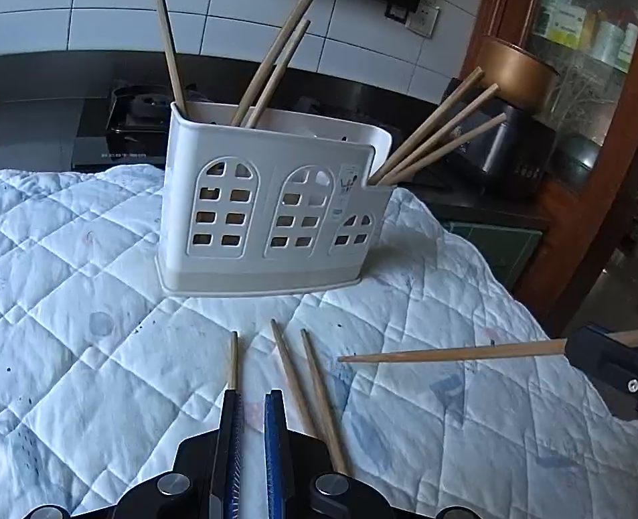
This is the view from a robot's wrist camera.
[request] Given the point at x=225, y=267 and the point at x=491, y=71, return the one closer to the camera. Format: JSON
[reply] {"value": "point at x=225, y=267"}
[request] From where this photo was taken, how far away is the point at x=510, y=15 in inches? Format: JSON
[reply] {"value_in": 42.1}
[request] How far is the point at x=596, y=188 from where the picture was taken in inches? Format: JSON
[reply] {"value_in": 35.9}
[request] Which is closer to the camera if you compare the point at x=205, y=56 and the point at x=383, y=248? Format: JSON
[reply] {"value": "point at x=383, y=248"}
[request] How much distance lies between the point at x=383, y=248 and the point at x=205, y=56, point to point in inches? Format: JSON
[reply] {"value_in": 28.5}
